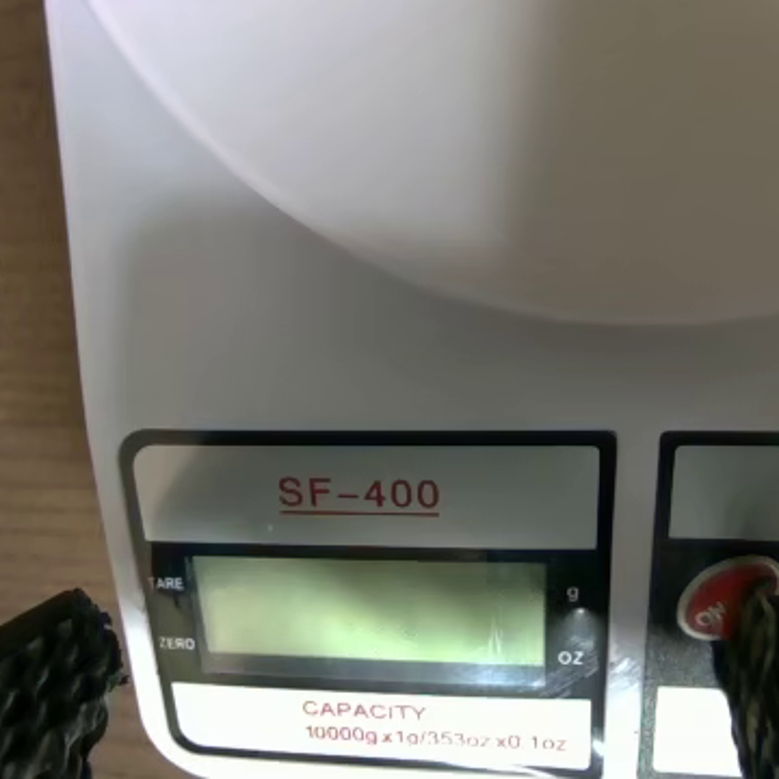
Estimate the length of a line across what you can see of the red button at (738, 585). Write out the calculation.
True size ≈ 1.5 cm
Edges: (682, 628), (771, 560)
Size in the image = sqrt((771 - 682)^2 + (628 - 560)^2) = 112 px
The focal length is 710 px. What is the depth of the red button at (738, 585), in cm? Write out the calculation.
Depth = focal length * true size / size in the image = 710 * 1.5 / 112 = 9.5 cm
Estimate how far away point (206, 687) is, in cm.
10.7
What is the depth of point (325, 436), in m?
0.094
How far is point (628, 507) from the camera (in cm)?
9.2
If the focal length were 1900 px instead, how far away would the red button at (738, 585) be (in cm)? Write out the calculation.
Depth = focal length * true size / size in the image = 1900 * 1.5 / 112 = 25.4 cm
